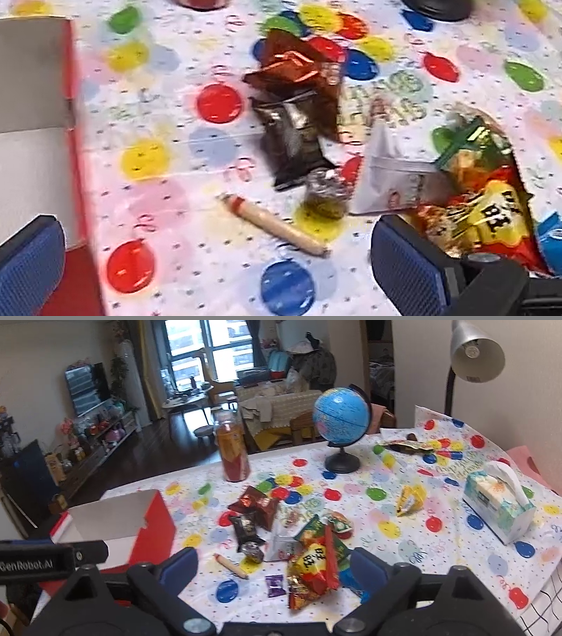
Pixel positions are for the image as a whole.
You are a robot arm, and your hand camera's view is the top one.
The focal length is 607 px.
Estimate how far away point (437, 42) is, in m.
0.625
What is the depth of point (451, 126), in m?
0.521
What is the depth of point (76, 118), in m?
0.360
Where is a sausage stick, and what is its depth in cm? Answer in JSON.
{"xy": [274, 226], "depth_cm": 42.3}
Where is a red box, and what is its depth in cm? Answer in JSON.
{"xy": [75, 303], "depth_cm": 31.5}
